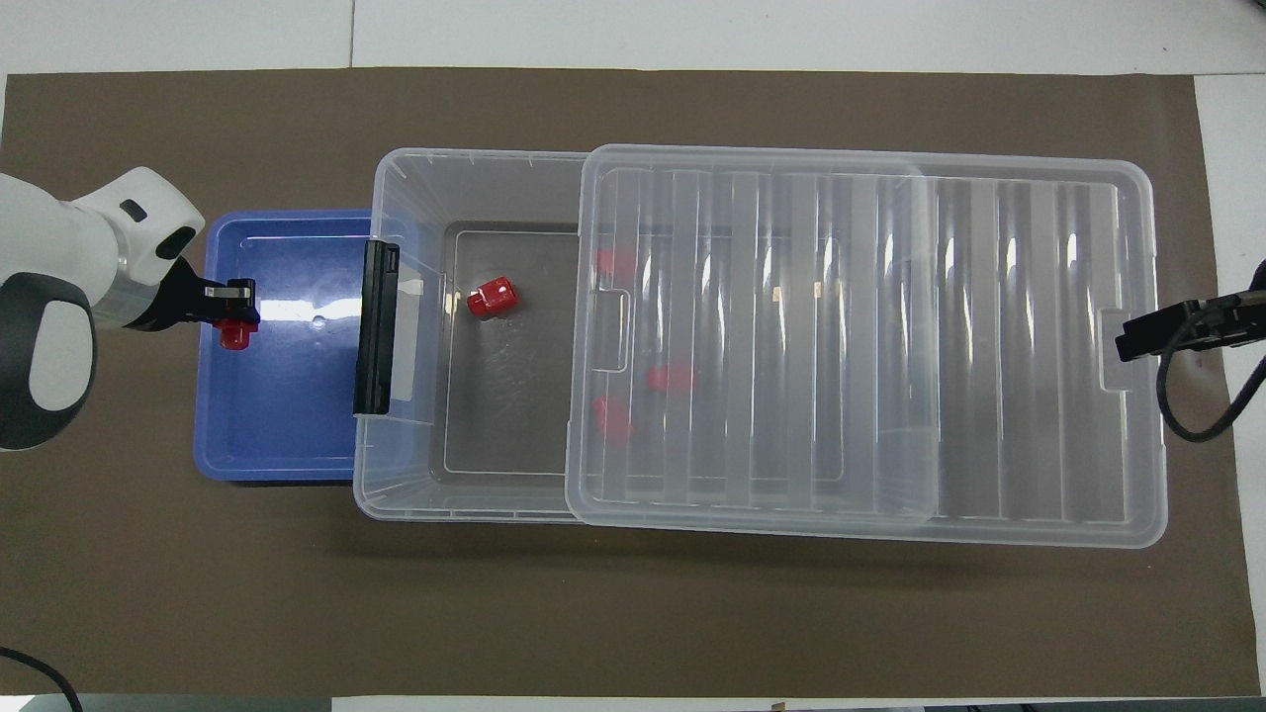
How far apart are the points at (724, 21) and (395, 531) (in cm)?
79.0
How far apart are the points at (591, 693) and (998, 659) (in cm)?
49.0
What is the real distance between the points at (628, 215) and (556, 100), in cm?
28.9
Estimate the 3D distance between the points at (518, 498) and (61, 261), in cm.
51.6
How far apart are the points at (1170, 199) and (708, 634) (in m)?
0.815
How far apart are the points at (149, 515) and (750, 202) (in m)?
0.812
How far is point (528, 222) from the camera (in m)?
0.877
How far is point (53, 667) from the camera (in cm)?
81.1
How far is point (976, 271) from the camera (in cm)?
68.2
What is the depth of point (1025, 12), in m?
0.915
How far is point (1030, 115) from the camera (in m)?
0.890
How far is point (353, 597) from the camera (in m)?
0.816
